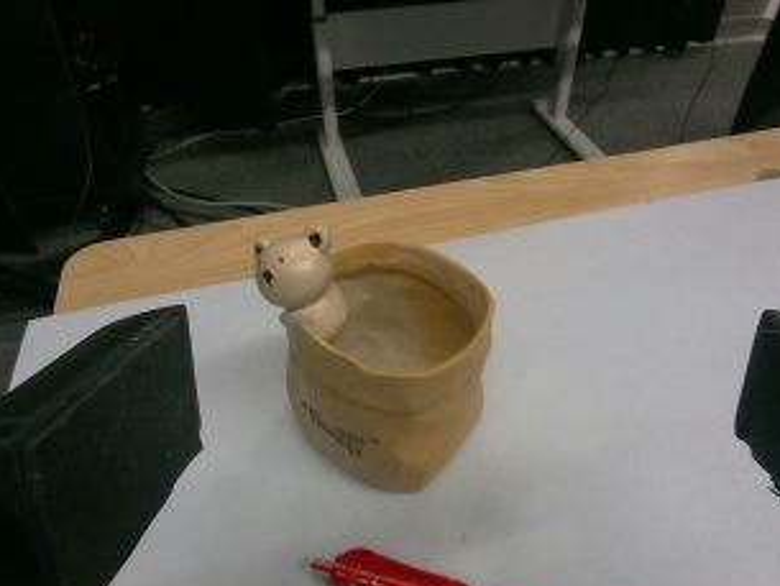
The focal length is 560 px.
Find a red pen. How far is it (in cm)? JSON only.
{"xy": [364, 571], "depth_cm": 20.0}
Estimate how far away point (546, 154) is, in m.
1.688
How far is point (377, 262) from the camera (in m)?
0.235
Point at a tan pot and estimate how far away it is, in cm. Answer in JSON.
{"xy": [382, 380], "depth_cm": 18.2}
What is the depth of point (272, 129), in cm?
160.7
